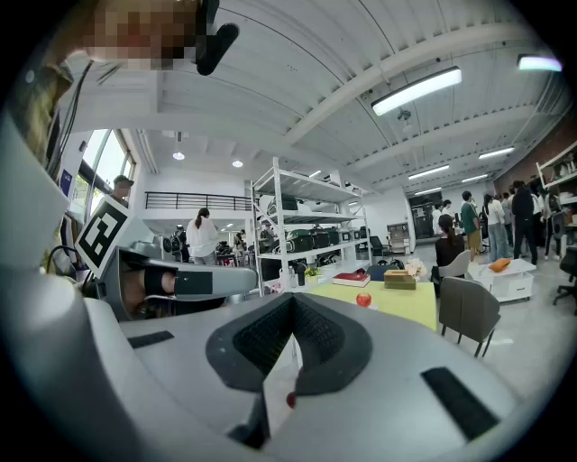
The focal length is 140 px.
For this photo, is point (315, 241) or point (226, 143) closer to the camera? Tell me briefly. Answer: The closer one is point (315, 241).
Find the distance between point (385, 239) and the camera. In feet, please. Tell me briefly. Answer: Depth: 16.2 ft.
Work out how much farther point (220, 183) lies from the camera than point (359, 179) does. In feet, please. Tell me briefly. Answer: It's 9.0 ft deeper.
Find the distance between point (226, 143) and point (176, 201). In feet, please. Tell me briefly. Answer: 12.8 ft
